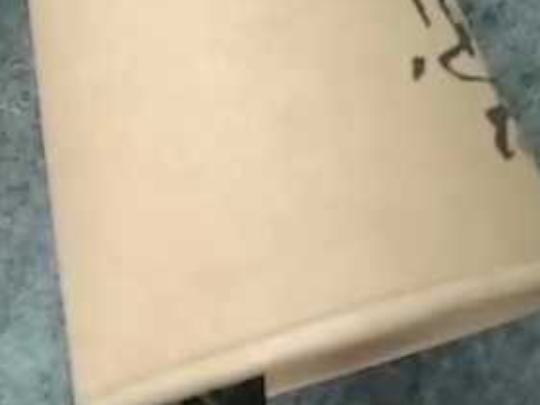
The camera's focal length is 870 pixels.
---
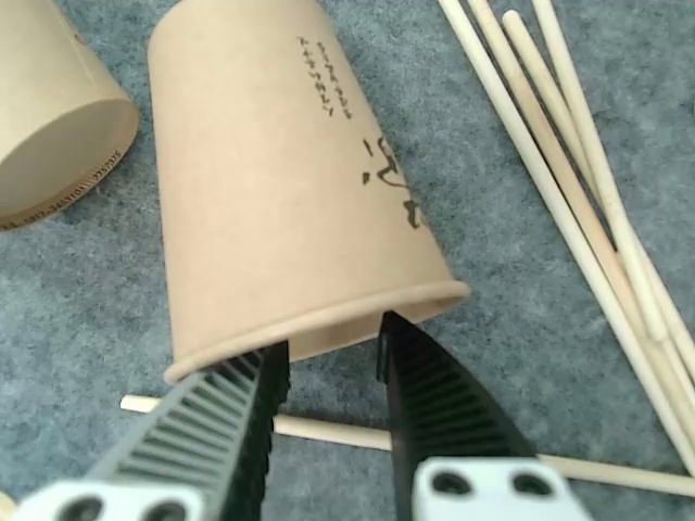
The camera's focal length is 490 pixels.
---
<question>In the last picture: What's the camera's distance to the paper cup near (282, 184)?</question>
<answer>~10.4 centimetres</answer>
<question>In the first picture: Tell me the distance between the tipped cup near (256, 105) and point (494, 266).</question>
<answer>~3.2 centimetres</answer>
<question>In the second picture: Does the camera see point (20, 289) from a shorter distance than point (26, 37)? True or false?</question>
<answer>false</answer>
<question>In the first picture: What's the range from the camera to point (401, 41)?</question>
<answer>~10.3 centimetres</answer>
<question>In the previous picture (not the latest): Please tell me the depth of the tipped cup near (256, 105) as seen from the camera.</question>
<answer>~9.9 centimetres</answer>
